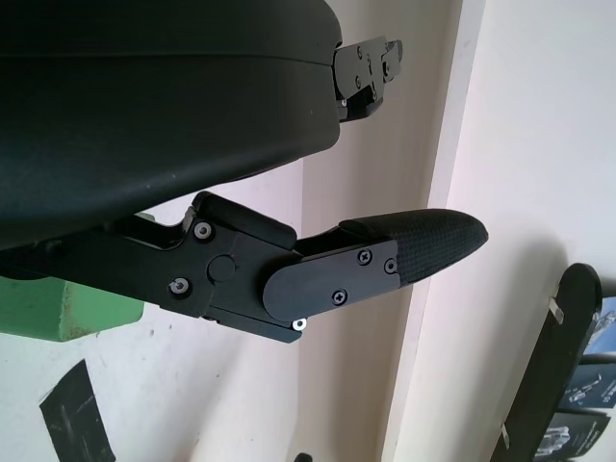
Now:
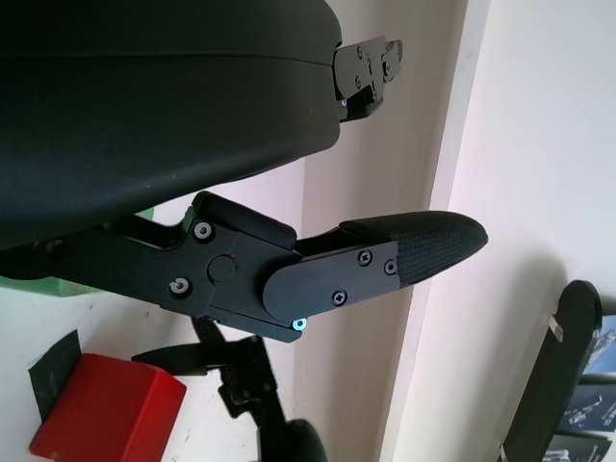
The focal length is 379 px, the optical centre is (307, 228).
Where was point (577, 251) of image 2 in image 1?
[576, 235]
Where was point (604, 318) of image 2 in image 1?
[604, 299]
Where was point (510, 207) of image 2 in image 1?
[510, 193]
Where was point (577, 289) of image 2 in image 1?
[578, 272]
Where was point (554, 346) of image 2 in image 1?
[555, 328]
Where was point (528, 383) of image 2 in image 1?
[530, 364]
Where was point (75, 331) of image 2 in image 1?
[83, 361]
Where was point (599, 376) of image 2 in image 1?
[598, 356]
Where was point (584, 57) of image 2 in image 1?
[584, 37]
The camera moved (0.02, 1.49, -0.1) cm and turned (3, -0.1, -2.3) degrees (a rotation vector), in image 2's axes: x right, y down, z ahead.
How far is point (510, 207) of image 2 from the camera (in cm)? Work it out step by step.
Match in image 1: (510, 193)
Lens distortion: small
Without the rotation = (510, 193) rotated by (-3, 0.1, 2.3) degrees = (511, 221)
Parallax in y = 221 - 207 = 14 px
Pixels from centre = 221 - 228 = -7 px
Depth = (focal length * move down - pixels from centre * move ahead) / parallax = (379 * 1.49 - (-7) * (-0.1)) / 14 = (564.71 - 0.7) / 14 = 564.01 / 14 = 40.3 cm
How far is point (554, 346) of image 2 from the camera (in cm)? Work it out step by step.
Match in image 1: (555, 328)
Lens distortion: small
Without the rotation = (555, 328) rotated by (-3, 0.1, 2.3) degrees = (555, 360)
Parallax in y = 360 - 346 = 14 px
Pixels from centre = 360 - 228 = 132 px
Depth = (focal length * move down - pixels from centre * move ahead) / parallax = (379 * 1.49 - 132 * (-0.1)) / 14 = (564.71 - (-13.2)) / 14 = 577.91 / 14 = 41.3 cm
